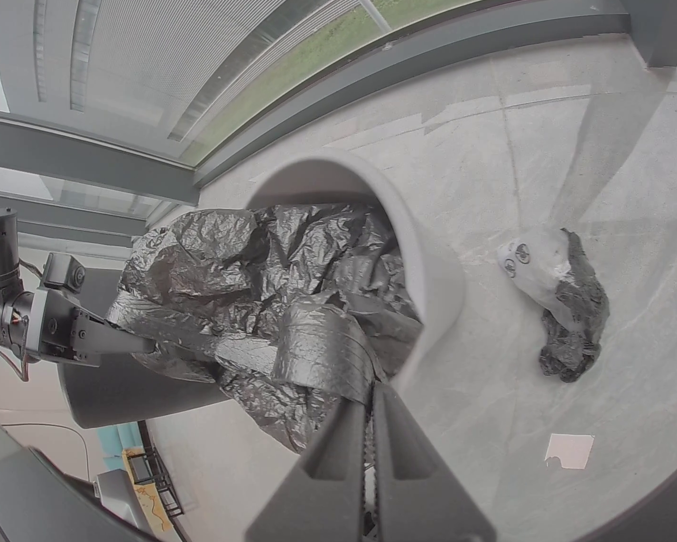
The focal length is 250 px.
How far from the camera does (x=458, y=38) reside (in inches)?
10.78

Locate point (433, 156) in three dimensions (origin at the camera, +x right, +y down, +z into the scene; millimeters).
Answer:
(152, -185, 355)

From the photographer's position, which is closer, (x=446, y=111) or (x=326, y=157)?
(x=326, y=157)

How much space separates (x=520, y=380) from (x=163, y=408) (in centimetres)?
62.7

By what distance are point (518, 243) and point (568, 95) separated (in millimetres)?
256

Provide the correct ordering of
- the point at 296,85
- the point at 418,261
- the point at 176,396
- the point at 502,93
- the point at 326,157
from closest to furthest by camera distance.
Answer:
the point at 418,261
the point at 326,157
the point at 502,93
the point at 176,396
the point at 296,85

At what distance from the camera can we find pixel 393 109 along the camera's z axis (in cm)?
40.5

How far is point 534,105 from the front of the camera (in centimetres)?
24.6

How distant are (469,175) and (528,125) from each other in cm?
12.1

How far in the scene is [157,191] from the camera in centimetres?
88.1

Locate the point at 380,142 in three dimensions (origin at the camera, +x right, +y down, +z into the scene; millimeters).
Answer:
(75, -241, 423)

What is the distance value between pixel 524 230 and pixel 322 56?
1.742 feet

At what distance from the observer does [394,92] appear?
1.322 feet

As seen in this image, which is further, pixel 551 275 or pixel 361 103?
pixel 361 103

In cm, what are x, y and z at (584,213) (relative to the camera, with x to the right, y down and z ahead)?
(30.9, -6.9, 21.5)

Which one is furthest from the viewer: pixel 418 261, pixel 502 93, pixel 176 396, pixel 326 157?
pixel 176 396

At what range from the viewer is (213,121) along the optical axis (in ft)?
2.201

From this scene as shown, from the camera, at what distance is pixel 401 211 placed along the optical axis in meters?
0.128

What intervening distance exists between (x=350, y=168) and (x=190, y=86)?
677mm

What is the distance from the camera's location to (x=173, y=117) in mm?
625

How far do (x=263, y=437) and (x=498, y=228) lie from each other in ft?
2.553

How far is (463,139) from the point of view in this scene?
322mm

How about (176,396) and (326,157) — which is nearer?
(326,157)
